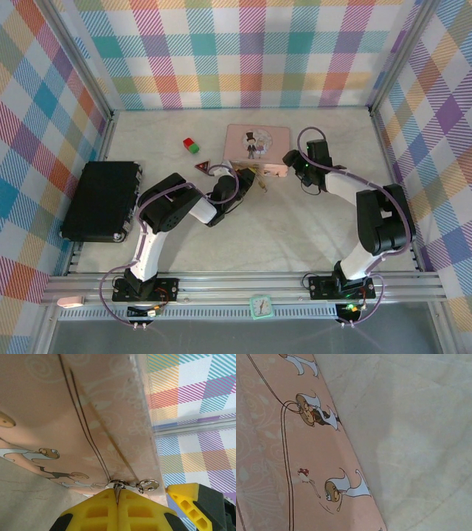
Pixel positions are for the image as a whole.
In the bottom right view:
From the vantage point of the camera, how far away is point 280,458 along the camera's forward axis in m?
0.110

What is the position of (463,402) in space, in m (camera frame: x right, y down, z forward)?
(0.052, -0.018, 0.129)

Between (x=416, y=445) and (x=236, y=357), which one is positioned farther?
(x=416, y=445)

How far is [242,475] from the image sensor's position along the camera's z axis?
8.9 cm

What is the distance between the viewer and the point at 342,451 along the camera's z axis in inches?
5.91

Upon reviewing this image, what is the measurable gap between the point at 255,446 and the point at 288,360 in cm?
7.4

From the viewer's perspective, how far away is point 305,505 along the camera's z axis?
4.24 inches

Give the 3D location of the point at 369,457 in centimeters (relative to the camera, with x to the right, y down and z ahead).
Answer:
(0.9, 0.9, 15.6)

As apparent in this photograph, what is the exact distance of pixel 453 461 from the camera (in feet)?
0.427

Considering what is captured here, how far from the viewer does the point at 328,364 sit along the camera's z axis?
17.5 cm

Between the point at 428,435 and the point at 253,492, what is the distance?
0.091m

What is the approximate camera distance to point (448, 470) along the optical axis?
0.430 ft

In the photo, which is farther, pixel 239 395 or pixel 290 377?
pixel 290 377

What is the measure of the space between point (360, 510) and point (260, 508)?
6.3cm

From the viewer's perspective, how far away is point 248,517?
0.270 feet

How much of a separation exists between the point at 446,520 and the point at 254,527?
9.4 cm

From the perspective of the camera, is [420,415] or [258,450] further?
[420,415]

